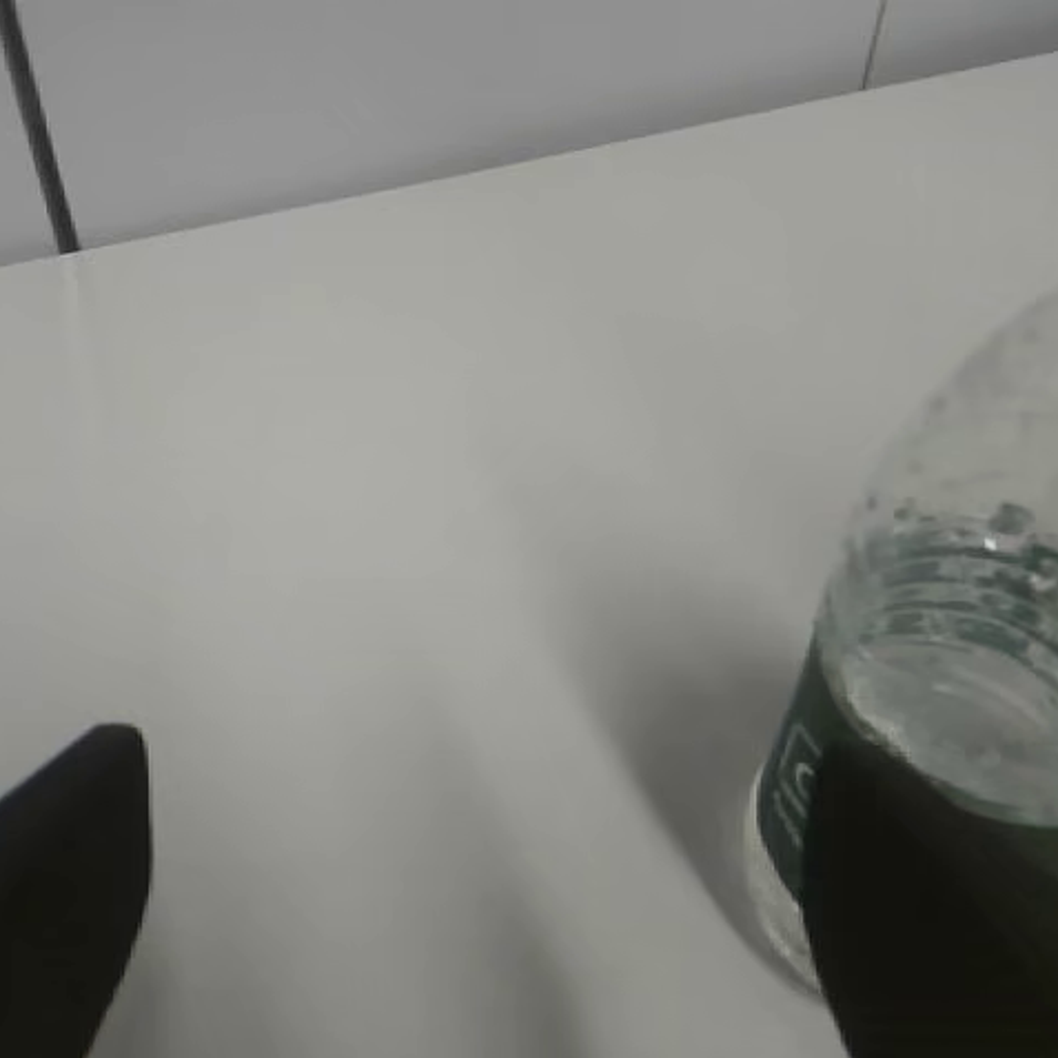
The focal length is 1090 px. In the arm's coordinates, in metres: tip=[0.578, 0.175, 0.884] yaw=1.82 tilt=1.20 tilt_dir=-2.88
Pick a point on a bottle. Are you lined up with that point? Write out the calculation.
Bottle: at (1003, 644)
Going straight down, the gripper lands: below the image
Offset right in the image ≈ 0.072 m
Offset up in the image ≈ 0.032 m
Image right, in the arm's axes = (cos(yaw), sin(yaw)) = (cos(1.82), sin(1.82)) = (-0.247, 0.969)
Image up, in the arm's axes = (-sin(yaw), cos(yaw)) = (-0.969, -0.247)
Move = offset right · image right + offset up · image up = 0.072 · (-0.247, 0.969) + 0.032 · (-0.969, -0.247) = (-0.049, 0.062) m
Target = tip + move = (0.578, 0.175) + (-0.049, 0.062) = (0.529, 0.237) m
Length of the move = √((-0.049)² + 0.062²) = 0.079 m
Lined up (within 0.02 m)? 0.079 ≥ 0.02, so no
